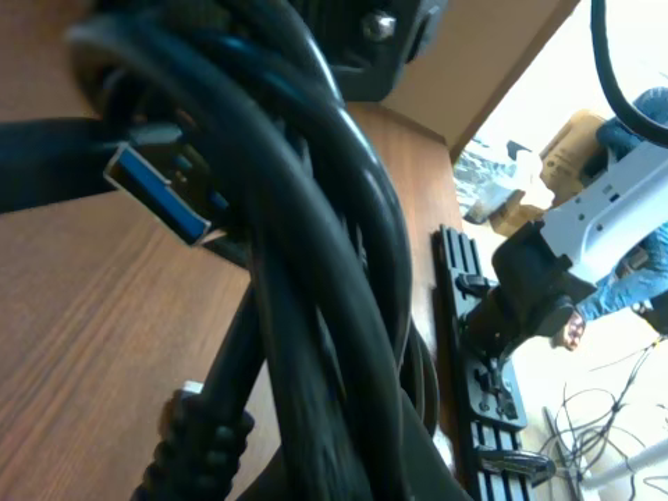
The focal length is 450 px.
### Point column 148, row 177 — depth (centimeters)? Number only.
8.2

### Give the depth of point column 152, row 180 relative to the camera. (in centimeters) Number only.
8.2

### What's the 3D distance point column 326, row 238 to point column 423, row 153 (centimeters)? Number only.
79.3

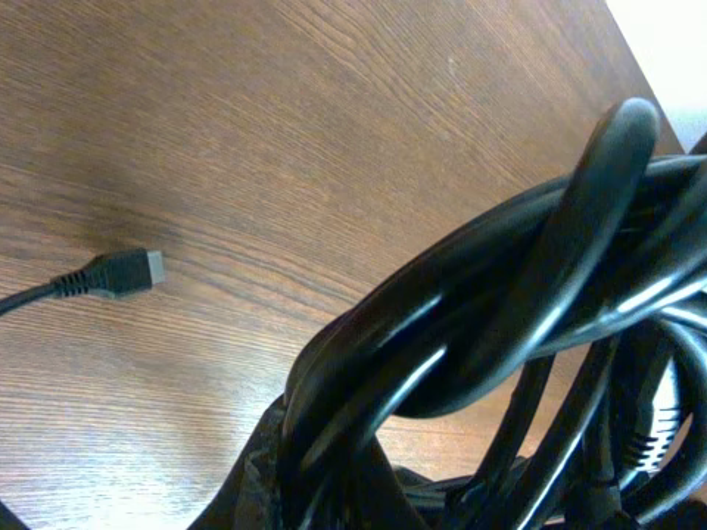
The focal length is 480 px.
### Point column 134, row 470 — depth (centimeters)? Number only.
25.5

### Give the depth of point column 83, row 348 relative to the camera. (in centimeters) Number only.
22.7

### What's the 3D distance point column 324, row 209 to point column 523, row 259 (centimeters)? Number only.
25.1

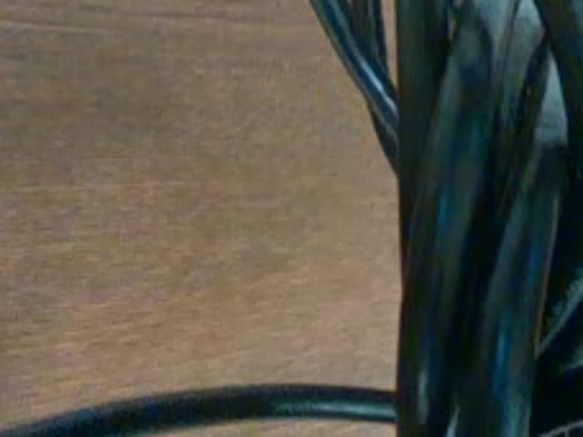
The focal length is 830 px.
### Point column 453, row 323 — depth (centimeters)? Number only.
7.6

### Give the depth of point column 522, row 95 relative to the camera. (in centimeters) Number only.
8.2

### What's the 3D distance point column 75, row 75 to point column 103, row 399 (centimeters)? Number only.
10.6

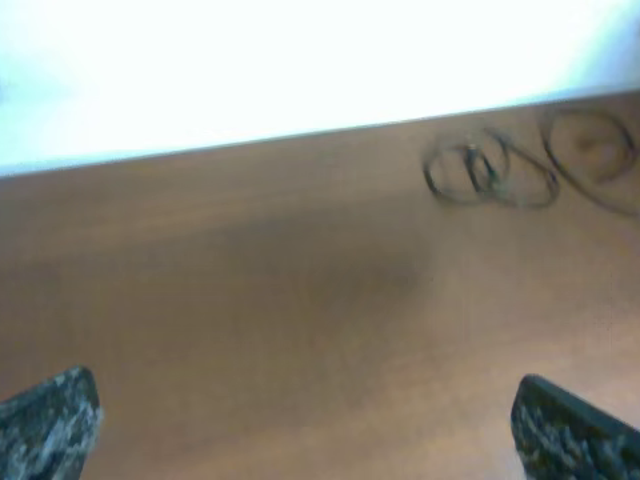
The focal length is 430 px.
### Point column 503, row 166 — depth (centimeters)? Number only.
71.3

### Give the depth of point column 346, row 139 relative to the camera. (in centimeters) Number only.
69.9

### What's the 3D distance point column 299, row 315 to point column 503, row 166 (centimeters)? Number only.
43.3

